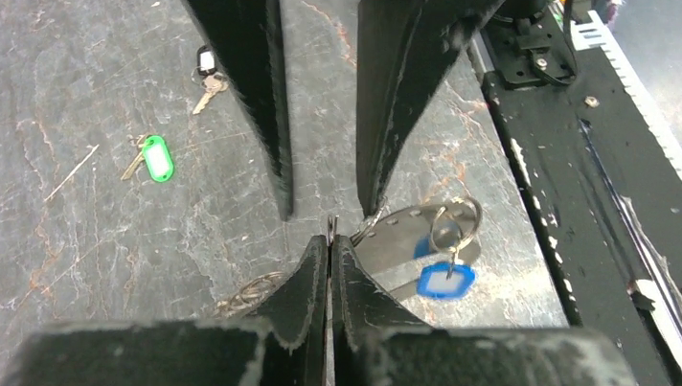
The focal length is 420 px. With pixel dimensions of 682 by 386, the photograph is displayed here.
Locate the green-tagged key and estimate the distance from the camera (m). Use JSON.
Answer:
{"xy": [156, 157], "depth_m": 0.374}

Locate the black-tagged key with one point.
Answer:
(206,58)

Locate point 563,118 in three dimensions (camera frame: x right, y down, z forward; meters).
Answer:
(0.192, -0.065, 0.358)

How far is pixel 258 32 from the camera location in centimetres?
8.9

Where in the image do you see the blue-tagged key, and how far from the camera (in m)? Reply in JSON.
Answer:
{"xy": [445, 280], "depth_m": 0.187}

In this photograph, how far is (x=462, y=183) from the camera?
341 mm

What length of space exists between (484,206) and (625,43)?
8.85 inches

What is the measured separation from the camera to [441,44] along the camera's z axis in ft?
0.321

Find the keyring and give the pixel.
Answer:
[252, 292]

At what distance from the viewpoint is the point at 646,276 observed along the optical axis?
0.293 m

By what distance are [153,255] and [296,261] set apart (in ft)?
0.391

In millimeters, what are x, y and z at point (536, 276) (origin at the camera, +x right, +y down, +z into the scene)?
(142, 60, 301)

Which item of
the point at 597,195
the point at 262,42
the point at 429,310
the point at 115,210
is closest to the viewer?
the point at 262,42

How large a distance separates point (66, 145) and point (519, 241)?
0.420 metres

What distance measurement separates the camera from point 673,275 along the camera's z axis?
0.950 ft

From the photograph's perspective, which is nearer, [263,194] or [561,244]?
[561,244]

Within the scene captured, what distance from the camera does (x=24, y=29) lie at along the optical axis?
0.486 metres

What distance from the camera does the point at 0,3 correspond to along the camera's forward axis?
51.5 cm

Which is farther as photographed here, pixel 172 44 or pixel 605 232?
pixel 172 44

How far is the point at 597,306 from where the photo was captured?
11.32 inches

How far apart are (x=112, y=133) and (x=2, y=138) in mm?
119
